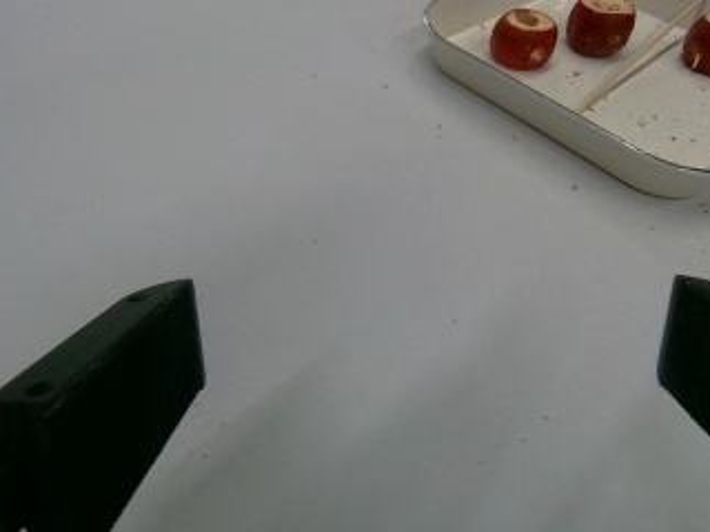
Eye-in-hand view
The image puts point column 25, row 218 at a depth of 16 centimeters.
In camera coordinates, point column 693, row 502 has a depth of 11 centimeters.
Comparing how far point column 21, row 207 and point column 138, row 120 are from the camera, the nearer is point column 21, row 207.
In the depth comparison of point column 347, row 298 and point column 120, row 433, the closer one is point column 120, row 433.
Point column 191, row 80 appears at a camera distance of 21 centimeters.
